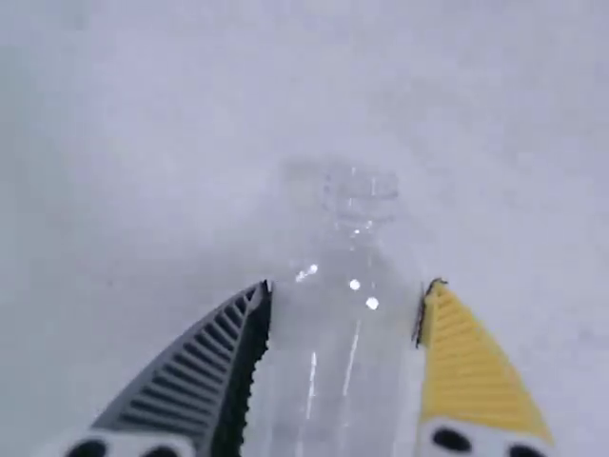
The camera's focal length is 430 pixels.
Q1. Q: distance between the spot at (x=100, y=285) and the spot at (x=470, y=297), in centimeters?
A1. 13.6

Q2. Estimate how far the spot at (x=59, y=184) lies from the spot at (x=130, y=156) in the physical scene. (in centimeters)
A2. 3.0

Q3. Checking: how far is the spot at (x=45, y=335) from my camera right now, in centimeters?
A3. 17.3

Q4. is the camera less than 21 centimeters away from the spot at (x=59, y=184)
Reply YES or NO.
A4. YES

